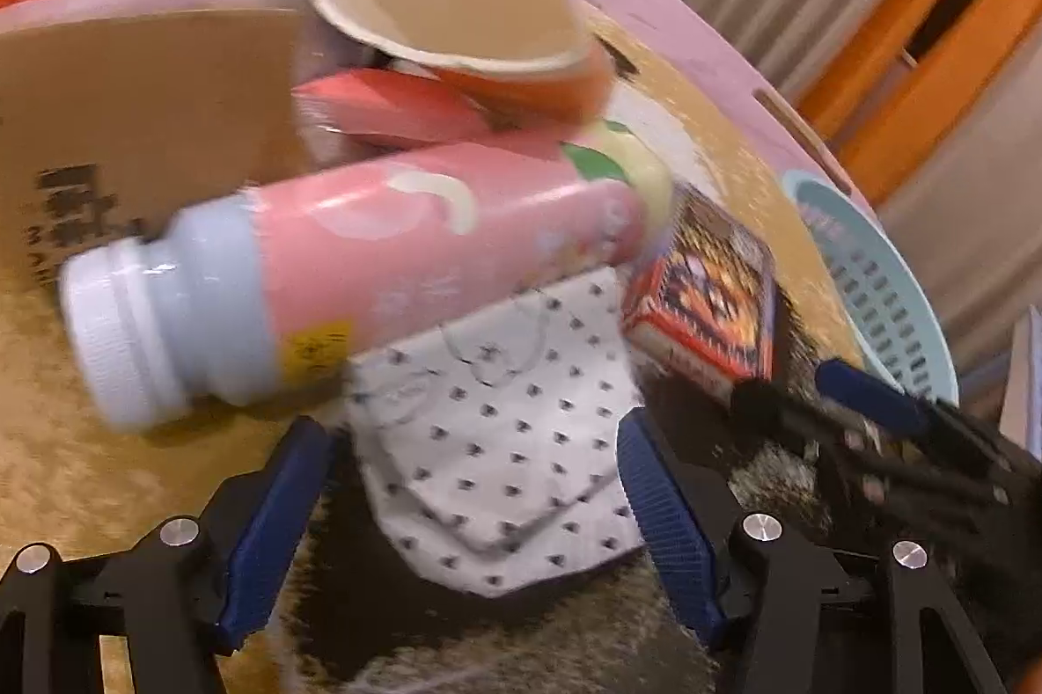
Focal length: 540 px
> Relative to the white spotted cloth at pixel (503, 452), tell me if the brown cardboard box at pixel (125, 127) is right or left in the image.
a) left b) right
a
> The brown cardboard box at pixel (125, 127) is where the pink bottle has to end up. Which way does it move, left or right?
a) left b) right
a
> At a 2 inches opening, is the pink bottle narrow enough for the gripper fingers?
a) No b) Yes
b
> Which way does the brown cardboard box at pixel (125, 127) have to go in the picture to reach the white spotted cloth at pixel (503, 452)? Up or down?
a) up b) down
b
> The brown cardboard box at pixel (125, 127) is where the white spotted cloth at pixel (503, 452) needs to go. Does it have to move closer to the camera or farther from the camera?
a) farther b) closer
b
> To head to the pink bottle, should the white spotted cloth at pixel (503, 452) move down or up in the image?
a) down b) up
b
